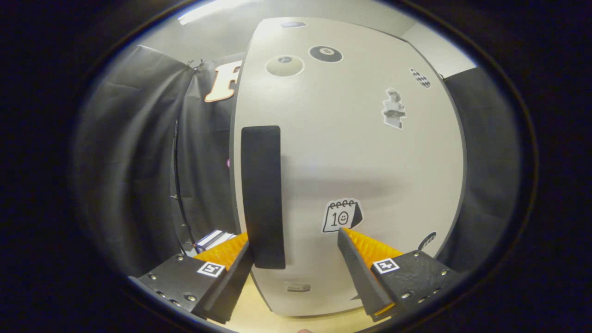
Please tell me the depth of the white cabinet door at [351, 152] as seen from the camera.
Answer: 0.144 m.
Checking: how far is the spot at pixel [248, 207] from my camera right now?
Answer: 0.108 m.
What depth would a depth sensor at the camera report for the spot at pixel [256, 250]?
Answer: 0.112 m.
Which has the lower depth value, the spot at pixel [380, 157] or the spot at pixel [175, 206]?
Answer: The spot at pixel [380, 157].
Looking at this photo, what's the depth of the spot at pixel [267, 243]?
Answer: 0.112 m.
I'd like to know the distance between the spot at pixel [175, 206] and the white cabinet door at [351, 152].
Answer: 0.836 m.
